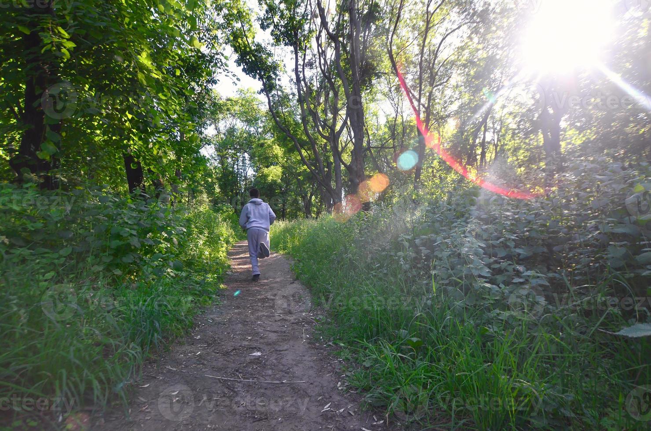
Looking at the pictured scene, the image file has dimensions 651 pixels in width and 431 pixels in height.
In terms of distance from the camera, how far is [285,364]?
318 centimetres

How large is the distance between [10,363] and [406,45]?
16.2 meters

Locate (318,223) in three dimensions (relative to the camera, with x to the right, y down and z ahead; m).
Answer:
(-0.28, 0.29, 11.61)

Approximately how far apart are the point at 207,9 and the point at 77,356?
12.5m

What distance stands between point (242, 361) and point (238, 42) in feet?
47.7

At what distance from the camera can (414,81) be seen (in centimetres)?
1661

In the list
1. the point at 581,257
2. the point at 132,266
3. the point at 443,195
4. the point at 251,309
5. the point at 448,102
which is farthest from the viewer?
the point at 448,102

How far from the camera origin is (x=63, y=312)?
2.46 meters

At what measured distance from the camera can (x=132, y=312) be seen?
305cm

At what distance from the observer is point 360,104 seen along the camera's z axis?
1057cm

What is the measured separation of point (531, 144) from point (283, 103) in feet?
40.6

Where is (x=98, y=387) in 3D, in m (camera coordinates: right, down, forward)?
(-1.61, 1.22, 2.16)

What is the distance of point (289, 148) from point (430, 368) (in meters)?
18.6

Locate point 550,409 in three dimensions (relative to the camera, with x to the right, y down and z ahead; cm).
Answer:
(139, 120, 188)

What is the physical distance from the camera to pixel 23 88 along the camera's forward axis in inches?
185

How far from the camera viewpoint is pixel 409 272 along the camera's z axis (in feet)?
13.3

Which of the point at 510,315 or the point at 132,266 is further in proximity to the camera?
the point at 132,266

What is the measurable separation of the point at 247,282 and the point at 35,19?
213 inches

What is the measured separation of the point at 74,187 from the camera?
14.4ft

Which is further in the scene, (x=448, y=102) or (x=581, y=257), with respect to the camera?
(x=448, y=102)

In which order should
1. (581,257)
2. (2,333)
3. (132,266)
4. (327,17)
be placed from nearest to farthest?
(2,333) → (581,257) → (132,266) → (327,17)

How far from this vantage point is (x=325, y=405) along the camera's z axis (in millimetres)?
2520

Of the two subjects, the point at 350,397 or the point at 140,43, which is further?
the point at 140,43
